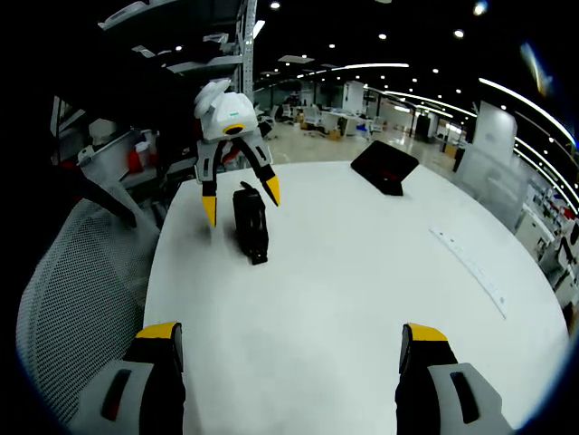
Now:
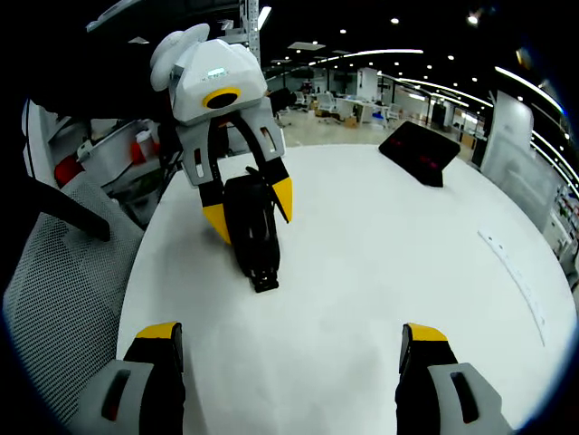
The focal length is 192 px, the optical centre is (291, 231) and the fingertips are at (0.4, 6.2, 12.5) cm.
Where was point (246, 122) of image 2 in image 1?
[246, 143]
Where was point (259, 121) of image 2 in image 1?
[254, 143]
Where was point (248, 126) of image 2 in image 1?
[247, 145]
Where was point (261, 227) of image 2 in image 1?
[257, 220]
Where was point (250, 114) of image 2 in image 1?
[248, 138]
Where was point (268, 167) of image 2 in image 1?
[262, 171]
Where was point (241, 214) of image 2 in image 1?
[245, 211]
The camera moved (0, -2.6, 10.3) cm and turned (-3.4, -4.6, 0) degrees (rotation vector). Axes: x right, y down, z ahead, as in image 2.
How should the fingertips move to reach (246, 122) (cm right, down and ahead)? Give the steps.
Match in image 1: (246, 143)
Lens distortion: too large to triangulate
Depth ≈ 15.1 cm
Right of the camera ≈ -4.0 cm
Down from the camera ≈ -9.8 cm
Offset = (right, down, depth) − fingertips = (-4.0, -9.8, 15.1) − (0.4, 6.2, 12.5) = (-4.4, -16.0, 2.6) cm
Between the fingers? no
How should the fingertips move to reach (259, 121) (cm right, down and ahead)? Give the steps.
Match in image 1: (254, 143)
Lens distortion: too large to triangulate
Depth ≈ 15.3 cm
Right of the camera ≈ -2.9 cm
Down from the camera ≈ -10.0 cm
Offset = (right, down, depth) − fingertips = (-2.9, -10.0, 15.3) − (0.4, 6.2, 12.5) = (-3.3, -16.2, 2.8) cm
Between the fingers? no
